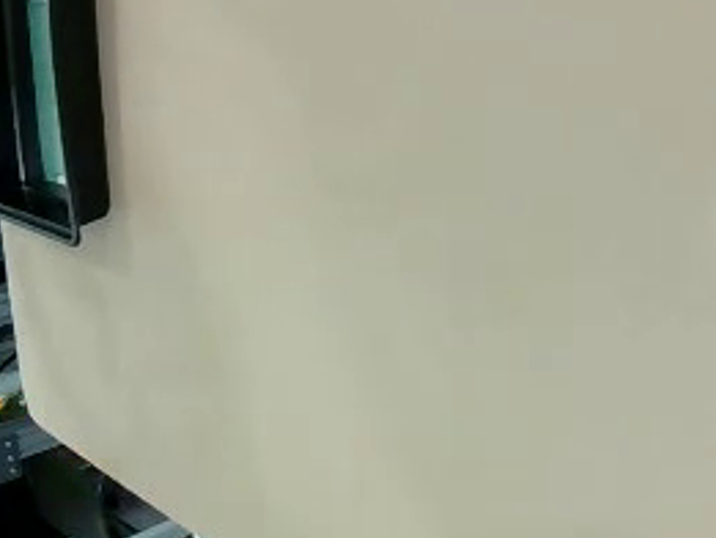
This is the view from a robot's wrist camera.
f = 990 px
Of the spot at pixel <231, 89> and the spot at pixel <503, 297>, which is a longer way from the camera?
The spot at pixel <231, 89> is the farther one.
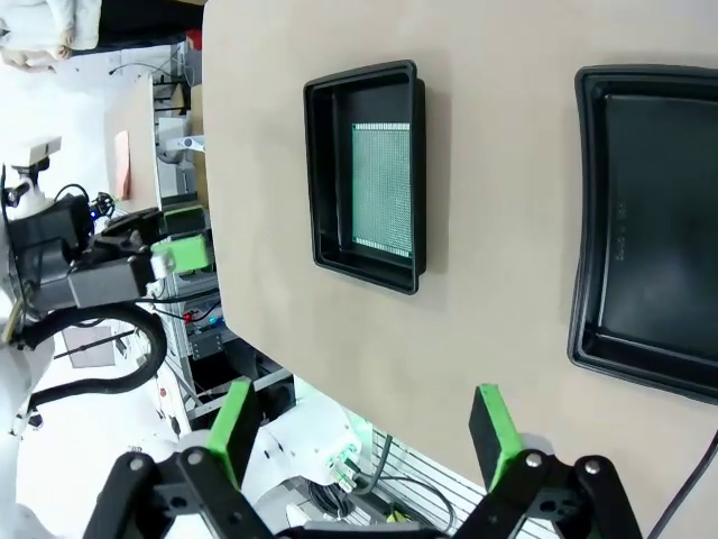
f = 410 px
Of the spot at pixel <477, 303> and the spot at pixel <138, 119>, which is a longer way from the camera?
The spot at pixel <138, 119> is the farther one.
